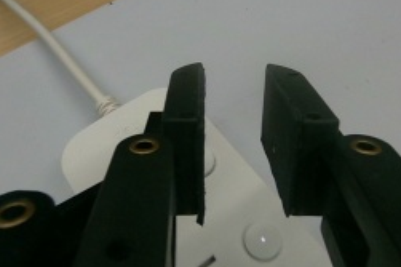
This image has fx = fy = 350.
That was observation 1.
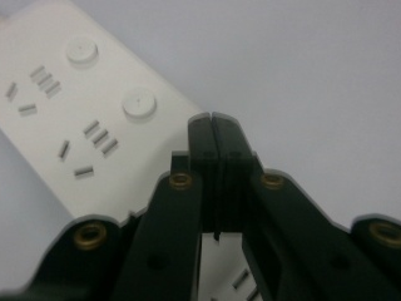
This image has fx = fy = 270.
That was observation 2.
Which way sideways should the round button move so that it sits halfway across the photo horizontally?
right
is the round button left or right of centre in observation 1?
right
